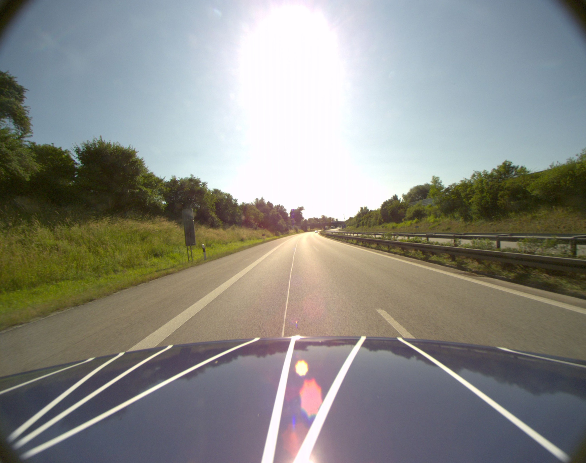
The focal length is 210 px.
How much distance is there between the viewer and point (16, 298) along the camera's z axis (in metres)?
6.12

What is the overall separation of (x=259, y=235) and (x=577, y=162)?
43.1 m

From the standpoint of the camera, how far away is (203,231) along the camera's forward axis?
2296cm

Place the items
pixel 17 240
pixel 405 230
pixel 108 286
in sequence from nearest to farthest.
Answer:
pixel 108 286 → pixel 17 240 → pixel 405 230

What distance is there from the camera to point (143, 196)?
17.2 meters

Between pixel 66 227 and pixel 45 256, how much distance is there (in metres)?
3.66

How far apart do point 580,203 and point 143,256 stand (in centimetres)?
3587

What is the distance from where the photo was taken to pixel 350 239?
23.8 metres

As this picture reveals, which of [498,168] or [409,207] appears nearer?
[498,168]

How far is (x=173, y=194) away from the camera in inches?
1012

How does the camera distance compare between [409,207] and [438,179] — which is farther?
[409,207]

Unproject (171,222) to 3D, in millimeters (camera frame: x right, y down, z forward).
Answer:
(-12875, -1149, 21609)

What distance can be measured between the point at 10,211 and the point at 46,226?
1.39 metres

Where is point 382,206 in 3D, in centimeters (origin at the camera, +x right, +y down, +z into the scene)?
(2722, -846, 6361)

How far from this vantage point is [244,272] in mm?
8972

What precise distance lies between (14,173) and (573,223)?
36.9 meters

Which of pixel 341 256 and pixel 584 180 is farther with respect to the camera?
pixel 584 180

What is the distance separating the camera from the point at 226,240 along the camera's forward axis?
25938mm

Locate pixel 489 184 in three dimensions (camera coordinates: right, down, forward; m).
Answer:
(26.70, -6.78, 28.15)

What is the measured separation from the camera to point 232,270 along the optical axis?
908 cm

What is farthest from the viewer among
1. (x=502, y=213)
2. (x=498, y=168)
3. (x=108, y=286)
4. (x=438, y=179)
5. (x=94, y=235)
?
(x=438, y=179)

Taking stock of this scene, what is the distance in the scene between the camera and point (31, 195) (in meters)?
11.3

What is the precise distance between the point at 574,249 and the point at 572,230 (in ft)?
62.8
